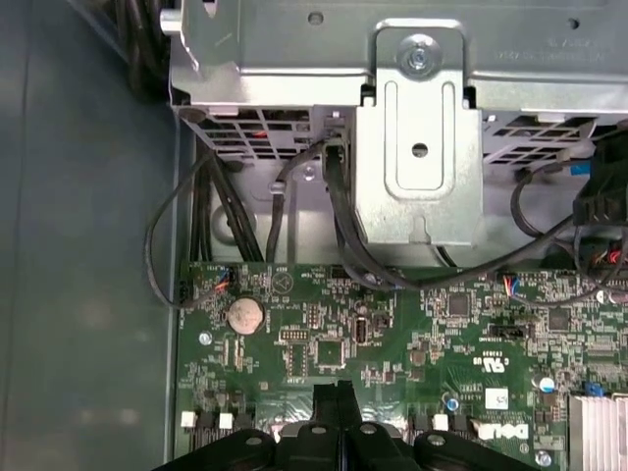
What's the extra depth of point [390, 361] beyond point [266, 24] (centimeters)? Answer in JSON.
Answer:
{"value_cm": 7.3}
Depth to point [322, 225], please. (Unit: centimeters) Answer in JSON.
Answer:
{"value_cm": 24.2}
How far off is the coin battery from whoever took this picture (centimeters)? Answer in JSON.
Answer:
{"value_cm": 22.0}
